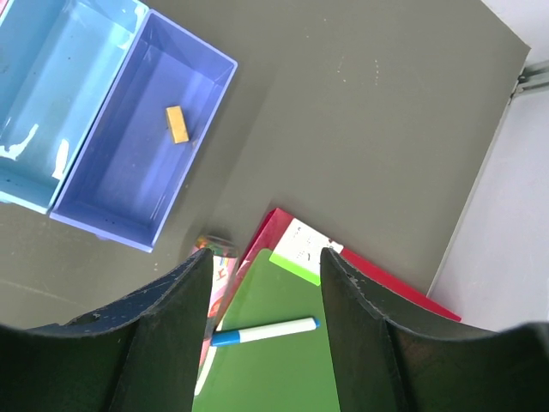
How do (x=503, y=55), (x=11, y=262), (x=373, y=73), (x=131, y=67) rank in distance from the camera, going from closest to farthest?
(x=131, y=67)
(x=11, y=262)
(x=373, y=73)
(x=503, y=55)

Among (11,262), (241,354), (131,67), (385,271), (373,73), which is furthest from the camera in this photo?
(385,271)

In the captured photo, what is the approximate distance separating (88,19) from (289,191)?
24.6 cm

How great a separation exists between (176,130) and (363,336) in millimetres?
269

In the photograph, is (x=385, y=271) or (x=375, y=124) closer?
(x=375, y=124)

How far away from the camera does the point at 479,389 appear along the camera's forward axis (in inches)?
1.68

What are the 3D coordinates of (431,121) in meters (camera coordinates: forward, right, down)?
(0.428, 0.202, -0.112)

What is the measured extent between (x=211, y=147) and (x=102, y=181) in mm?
107

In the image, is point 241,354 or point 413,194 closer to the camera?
point 241,354

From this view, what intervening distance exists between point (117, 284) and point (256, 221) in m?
0.15

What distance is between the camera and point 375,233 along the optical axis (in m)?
0.42

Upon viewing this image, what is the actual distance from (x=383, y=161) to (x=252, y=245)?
0.622 feet

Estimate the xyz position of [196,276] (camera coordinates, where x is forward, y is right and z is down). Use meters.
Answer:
(0.113, -0.026, 0.023)

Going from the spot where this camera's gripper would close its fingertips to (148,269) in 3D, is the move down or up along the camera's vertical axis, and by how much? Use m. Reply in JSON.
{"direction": "down", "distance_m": 0.041}

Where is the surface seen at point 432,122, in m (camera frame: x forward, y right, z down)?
(0.429, 0.204, -0.111)

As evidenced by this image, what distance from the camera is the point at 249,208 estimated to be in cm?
36.0

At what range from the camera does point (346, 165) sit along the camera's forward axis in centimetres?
39.4

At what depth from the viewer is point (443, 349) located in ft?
0.15

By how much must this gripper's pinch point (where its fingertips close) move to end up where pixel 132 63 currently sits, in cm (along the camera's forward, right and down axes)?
(11.6, -10.9, -13.6)

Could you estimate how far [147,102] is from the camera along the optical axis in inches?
12.33

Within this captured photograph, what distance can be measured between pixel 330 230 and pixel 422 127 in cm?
18.0

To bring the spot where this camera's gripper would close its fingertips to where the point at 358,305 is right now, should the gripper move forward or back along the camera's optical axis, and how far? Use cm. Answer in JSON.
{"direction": "back", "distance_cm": 6.3}

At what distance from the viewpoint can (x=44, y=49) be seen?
0.924 ft

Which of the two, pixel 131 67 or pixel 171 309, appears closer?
pixel 171 309

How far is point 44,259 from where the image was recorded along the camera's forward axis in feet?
0.99

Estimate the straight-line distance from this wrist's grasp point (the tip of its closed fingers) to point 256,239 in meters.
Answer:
0.21

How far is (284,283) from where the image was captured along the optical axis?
37.4 cm
